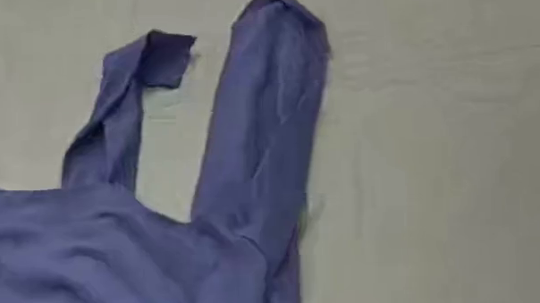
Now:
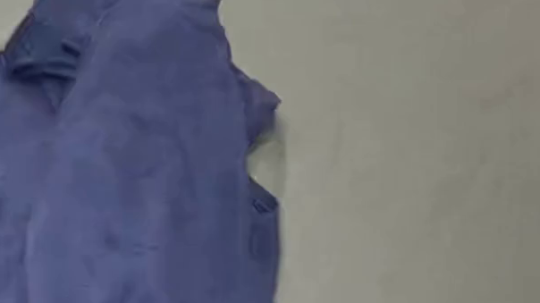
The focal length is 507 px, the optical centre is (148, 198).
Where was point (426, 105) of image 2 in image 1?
[443, 128]
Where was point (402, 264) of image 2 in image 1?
[443, 292]
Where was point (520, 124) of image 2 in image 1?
out of view
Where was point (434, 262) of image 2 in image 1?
[475, 281]
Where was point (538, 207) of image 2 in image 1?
out of view
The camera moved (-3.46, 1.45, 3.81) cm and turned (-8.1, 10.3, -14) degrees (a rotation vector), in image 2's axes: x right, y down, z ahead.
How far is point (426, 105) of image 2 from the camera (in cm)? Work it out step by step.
Match in image 1: (443, 128)
Lens distortion: too large to triangulate
Estimated depth ≈ 35.9 cm
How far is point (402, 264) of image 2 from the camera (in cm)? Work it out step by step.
Match in image 1: (443, 292)
Lens distortion: too large to triangulate
Estimated depth ≈ 27.6 cm
